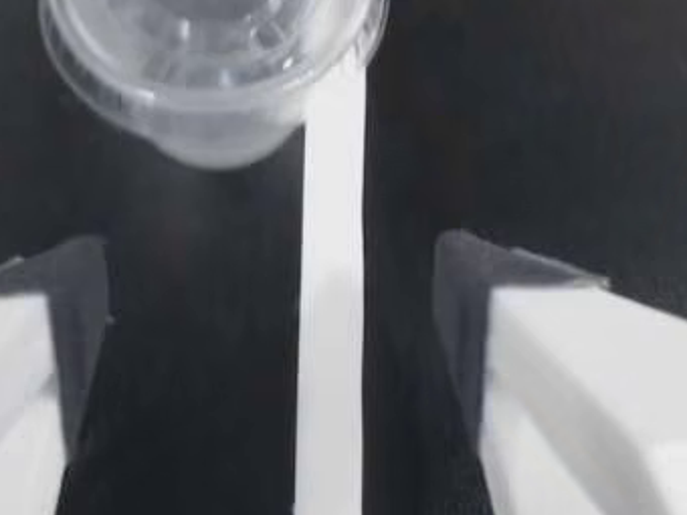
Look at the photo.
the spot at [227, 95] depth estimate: 0.16m.
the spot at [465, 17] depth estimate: 0.20m.
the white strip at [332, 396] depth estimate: 0.17m.
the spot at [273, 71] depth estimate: 0.16m.
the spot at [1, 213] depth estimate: 0.18m.
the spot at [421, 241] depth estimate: 0.18m.
